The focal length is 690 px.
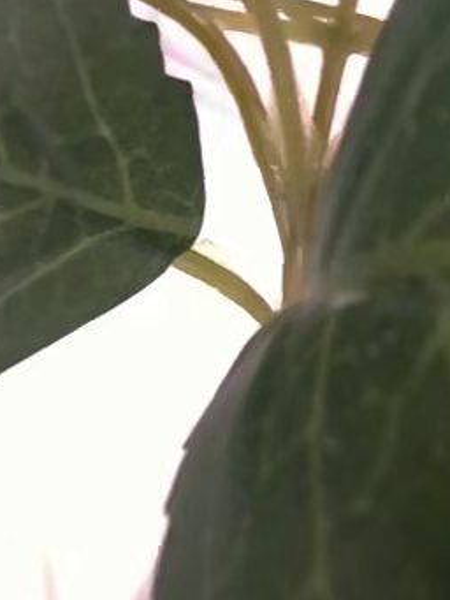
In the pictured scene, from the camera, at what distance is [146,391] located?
0.312 m

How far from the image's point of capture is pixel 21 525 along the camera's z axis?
0.302 meters

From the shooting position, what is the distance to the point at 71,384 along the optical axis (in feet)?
1.033

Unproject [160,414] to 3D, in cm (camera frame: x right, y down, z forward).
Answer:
(-2.8, 5.1, 30.9)

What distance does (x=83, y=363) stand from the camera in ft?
1.040

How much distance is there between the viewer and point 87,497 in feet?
0.994

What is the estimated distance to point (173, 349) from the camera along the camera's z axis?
0.316m

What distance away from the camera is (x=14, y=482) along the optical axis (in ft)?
1.005

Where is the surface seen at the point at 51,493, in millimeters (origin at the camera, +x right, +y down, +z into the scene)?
(-74, 84, 304)

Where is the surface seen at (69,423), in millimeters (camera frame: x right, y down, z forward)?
(-68, 55, 311)

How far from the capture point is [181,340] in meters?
0.316

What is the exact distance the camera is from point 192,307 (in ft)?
1.050
